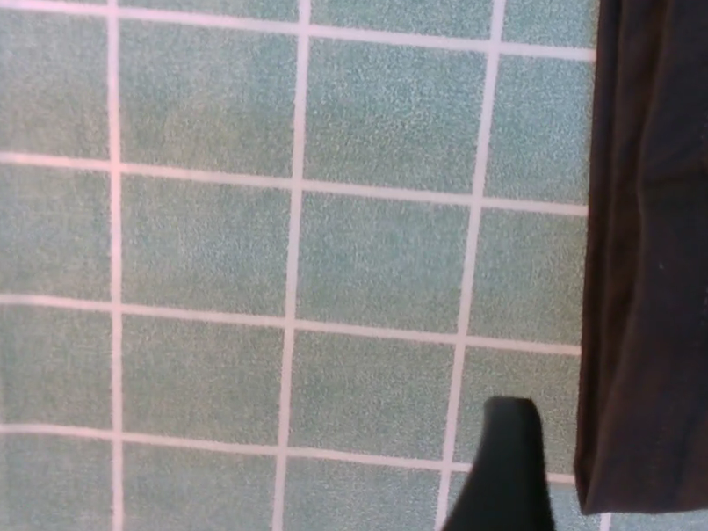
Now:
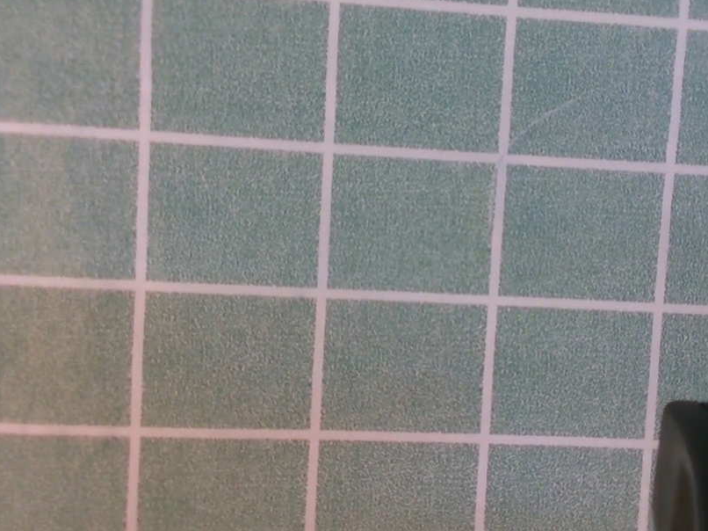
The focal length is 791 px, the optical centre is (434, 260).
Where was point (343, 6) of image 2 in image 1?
out of view
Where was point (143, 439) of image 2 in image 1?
[303, 193]
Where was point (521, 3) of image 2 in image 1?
out of view
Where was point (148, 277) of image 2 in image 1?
[311, 19]
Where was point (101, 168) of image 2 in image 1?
out of view
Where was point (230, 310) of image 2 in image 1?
[395, 61]
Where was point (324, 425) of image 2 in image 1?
[487, 191]
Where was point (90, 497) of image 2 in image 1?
[252, 247]
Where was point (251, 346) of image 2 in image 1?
[415, 102]
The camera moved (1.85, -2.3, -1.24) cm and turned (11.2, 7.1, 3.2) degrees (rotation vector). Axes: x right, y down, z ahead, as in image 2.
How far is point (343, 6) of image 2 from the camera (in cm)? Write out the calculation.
Same point in image 1: out of view, so can't triangulate
Estimated depth ≈ 20.9 cm
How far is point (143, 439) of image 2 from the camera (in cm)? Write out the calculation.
Same point in image 1: (303, 193)
Lens distortion: small
With the camera's turn undone = (303, 193) rotated by (-11.2, -7.1, -3.2) degrees = (199, 359)
Disparity in y = 359 - 439 = -80 px
Pixels from centre = 359 - 260 = 99 px
Depth = (focal length · move down - pixels from centre · move ahead) / disparity = (791 · (-2.3) - 99 · (-1.24)) / (-80) = (-1819.3 - (-122.76)) / (-80) = -1696.54 / (-80) = 21.2 cm
